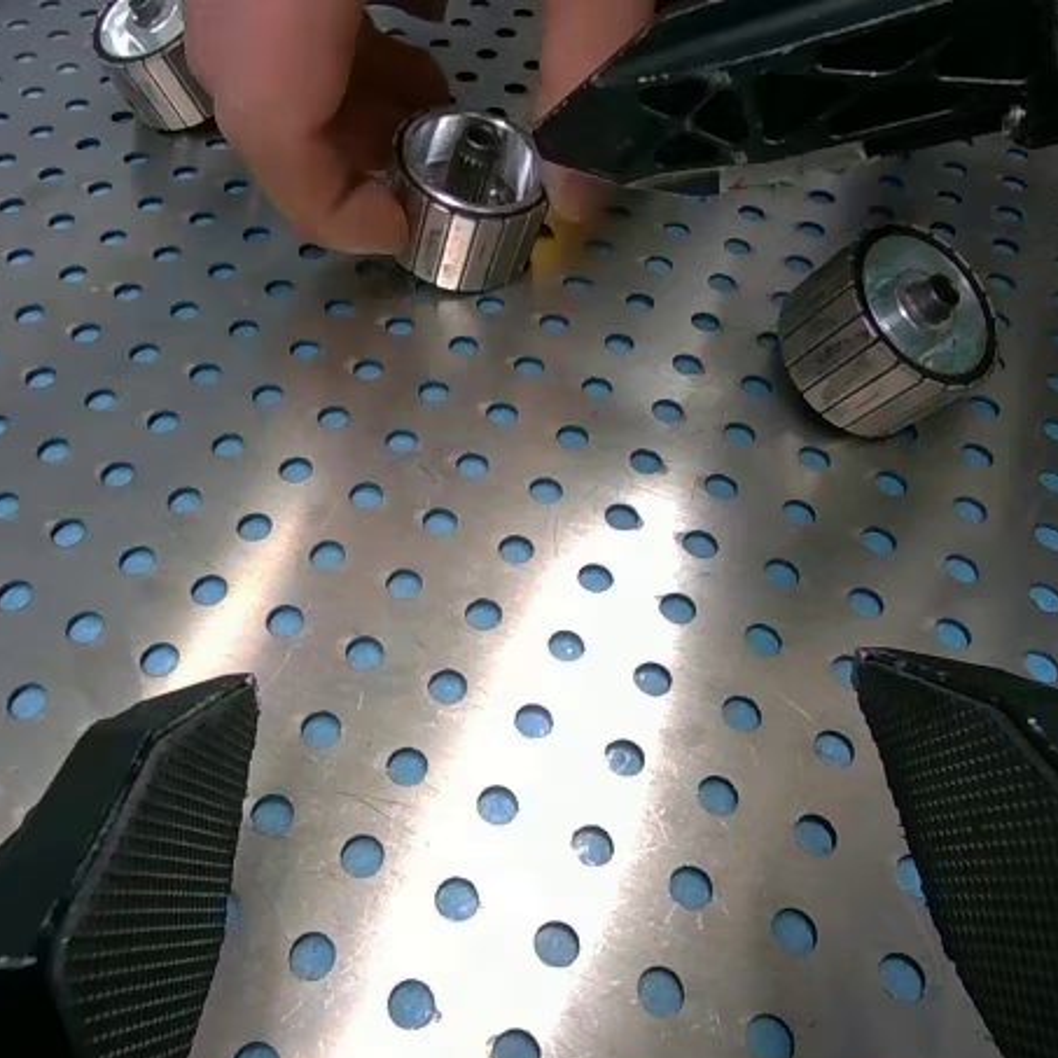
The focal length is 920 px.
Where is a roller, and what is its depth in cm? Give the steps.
Pixel: (470, 199)
Endpoints: (463, 111), (478, 293)
Size in the image = √((478 − 463)² + (293 − 111)²) = 183 px
Physical size ≈ 3.9 cm
Distance = focal length × physical size / size in the image = 920 × 3.9 / 183 = 19.6 cm
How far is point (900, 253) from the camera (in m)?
0.18
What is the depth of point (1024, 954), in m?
0.07
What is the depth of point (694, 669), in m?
0.16
